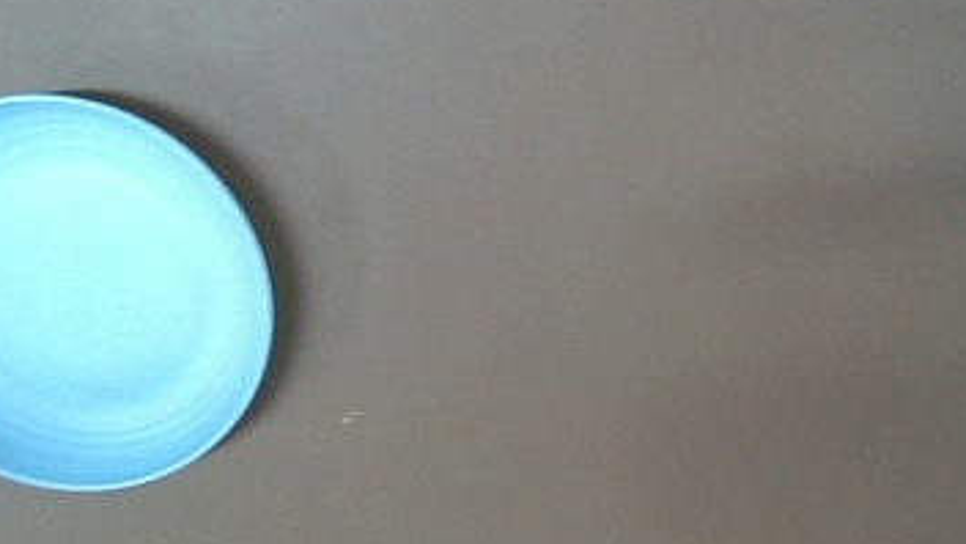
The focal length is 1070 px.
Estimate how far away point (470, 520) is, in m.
0.57
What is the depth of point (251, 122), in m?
0.51
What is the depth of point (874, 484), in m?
0.58
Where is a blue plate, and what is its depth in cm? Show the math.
Pixel: (64, 298)
Edge pixels: (60, 97), (60, 487)
Size in the image = 487 - 97 = 390 px
Real size: about 19.8 cm
Distance from the camera = focal length * real size / size in the image = 1070 * 19.8 / 390 = 54.3 cm
